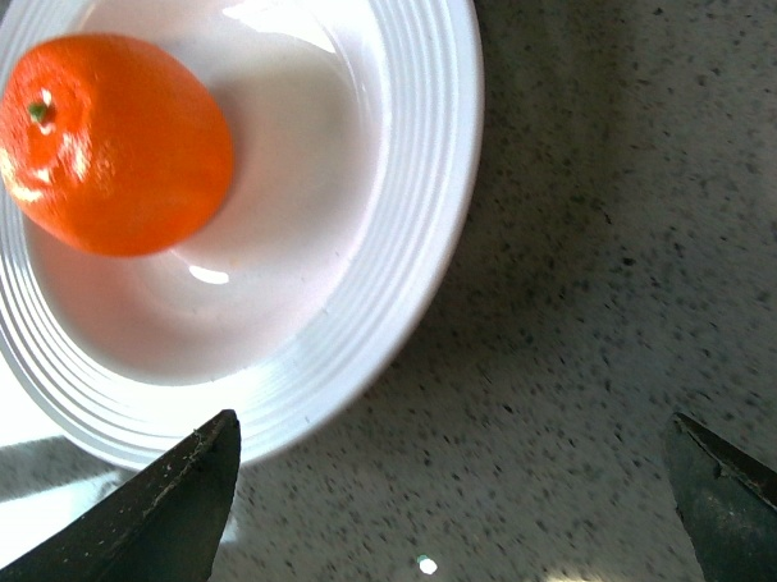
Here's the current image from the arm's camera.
Q1. Side of the orange seen at (x=117, y=143) with respect to the end effector: left or right?
A1. Going by the photo, left.

Q2. Based on the hand-eye camera, up or down to aim at the plate seen at (x=429, y=192)?
A2. Go up.

Q3. Approach-axis distance from fingertips to the orange seen at (x=117, y=143), please. (in mm)
A3. Still 78 mm.

Q4. Does the TCP fall short of the plate seen at (x=429, y=192) after 90 mm along its heading?
A4. no

Q5. How far does the plate seen at (x=429, y=192) sit to either side of the jaws in mm?
A5. It comes to 3 mm left.

